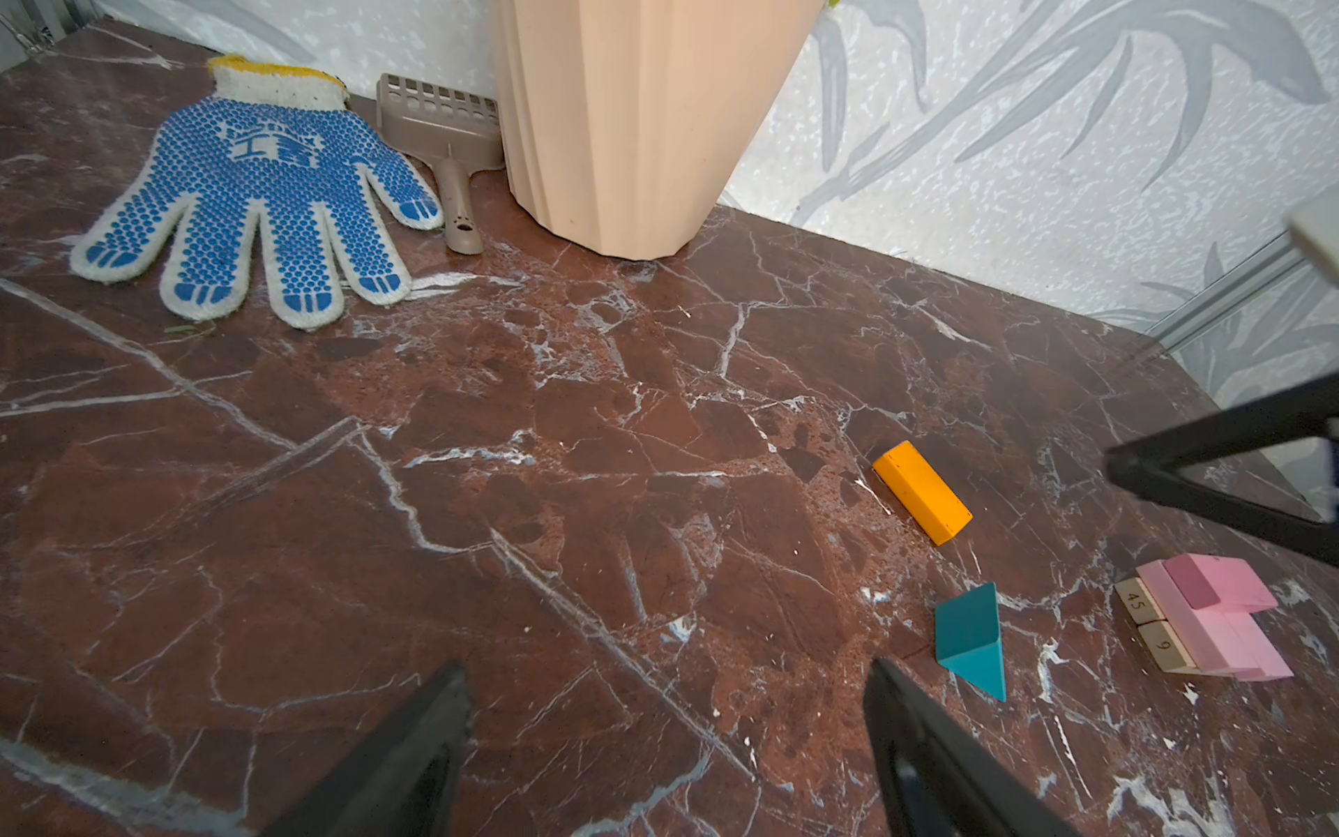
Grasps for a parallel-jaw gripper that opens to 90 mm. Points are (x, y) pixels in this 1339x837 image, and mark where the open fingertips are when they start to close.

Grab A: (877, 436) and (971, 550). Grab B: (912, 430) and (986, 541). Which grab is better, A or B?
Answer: A

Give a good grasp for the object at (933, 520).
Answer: [[879, 439], [962, 555]]

